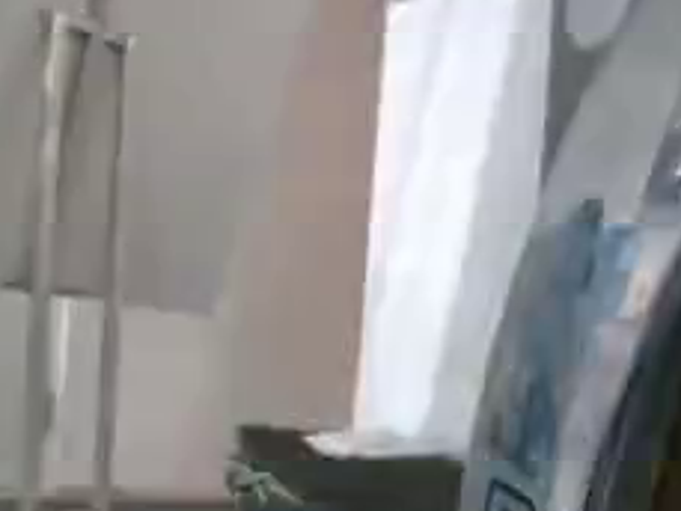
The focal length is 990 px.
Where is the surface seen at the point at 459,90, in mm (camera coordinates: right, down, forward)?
(226, -309, 1928)

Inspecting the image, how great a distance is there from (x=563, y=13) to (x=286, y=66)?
130.3cm

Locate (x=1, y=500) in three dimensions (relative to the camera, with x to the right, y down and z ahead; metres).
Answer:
(-1.136, 0.819, 3.210)

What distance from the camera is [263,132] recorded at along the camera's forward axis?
5.365 feet

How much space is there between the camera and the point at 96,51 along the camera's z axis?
141.8 centimetres

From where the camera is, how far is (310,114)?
3487mm

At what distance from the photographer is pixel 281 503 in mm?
1447

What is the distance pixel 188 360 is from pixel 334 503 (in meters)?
1.933

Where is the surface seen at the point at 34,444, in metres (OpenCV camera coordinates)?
(-0.428, 0.264, 1.350)

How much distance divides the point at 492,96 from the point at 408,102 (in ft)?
1.019

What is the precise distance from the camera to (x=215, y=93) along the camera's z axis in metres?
1.562

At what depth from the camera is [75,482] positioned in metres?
3.094

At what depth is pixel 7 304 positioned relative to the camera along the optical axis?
3.308 meters

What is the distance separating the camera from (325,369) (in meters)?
3.472

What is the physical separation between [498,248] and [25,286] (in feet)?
2.622

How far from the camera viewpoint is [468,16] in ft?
6.319
